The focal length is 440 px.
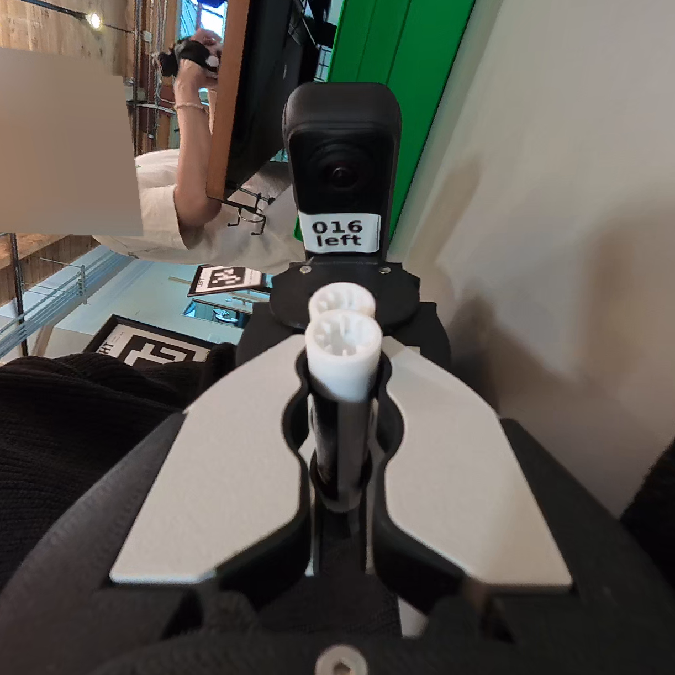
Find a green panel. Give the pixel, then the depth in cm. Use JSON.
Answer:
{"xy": [412, 37], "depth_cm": 38.3}

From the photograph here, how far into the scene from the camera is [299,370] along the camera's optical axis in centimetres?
11.2

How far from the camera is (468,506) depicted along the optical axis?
7.4 centimetres

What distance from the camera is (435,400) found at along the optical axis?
101 mm

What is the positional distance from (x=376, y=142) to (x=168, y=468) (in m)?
0.142

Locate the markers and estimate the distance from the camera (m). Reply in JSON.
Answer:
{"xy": [339, 347], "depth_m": 0.113}

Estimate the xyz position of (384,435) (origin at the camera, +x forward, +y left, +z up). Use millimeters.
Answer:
(106, -12, -24)

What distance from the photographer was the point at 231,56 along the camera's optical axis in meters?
0.703

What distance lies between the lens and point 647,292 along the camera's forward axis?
11.8cm

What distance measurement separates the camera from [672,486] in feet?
0.261

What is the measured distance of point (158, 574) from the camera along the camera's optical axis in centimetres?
6.3

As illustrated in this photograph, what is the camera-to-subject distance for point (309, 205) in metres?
0.203

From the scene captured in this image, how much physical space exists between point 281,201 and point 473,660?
83.8 cm

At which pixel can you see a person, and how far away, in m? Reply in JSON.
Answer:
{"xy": [182, 203], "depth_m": 0.851}

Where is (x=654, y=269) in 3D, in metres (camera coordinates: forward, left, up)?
(0.118, -0.085, 0.018)

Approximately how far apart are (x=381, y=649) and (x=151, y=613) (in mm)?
31
